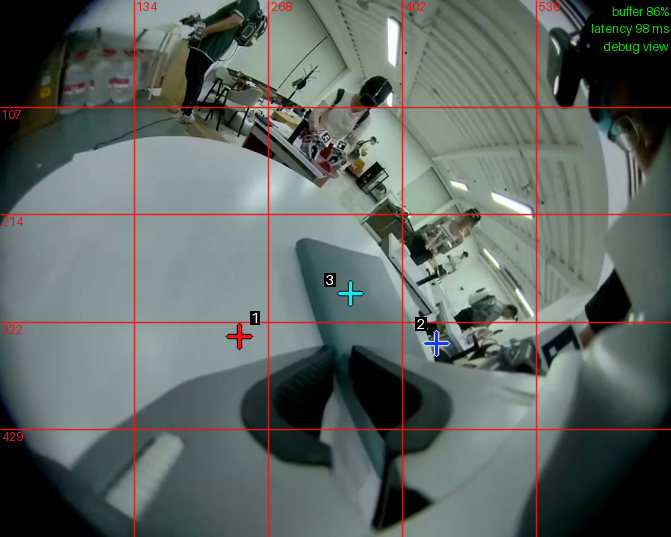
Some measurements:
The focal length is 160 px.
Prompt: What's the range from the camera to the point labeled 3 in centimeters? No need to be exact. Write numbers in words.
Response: Fifteen centimetres.

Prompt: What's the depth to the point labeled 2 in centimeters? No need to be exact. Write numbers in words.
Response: One hundred fifty-two centimetres.

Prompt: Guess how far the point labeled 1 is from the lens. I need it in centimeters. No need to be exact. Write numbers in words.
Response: Eight centimetres.

